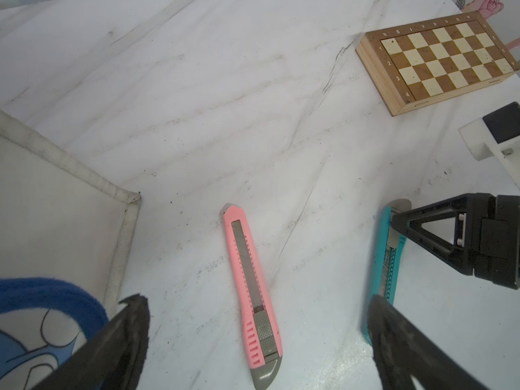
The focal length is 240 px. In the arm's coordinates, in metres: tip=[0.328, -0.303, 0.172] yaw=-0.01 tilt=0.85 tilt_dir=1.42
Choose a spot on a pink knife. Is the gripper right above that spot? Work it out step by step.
Pink knife: at (243, 262)
Going straight down, the gripper lands at: (235, 287)
Error right in the image ≈ 0.008 m
Error up in the image ≈ 0.022 m
Image right, in the arm's axes = (cos(yaw), sin(yaw)) = (cos(-0.01), sin(-0.01)) = (1.000, -0.010)
Image up, in the arm's axes = (-sin(yaw), cos(yaw)) = (0.010, 1.000)
Move = error right × image right + error up × image up = 0.008 × (1.000, -0.010) + 0.022 × (0.010, 1.000) = (0.008, 0.022) m
Goal = tip + move = (0.328, -0.303) + (0.008, 0.022) = (0.336, -0.281) m
Length of the move = √(0.008² + 0.022²) = 0.023 m
Lined up (within 0.02 m)? 0.023 ≥ 0.02, so no
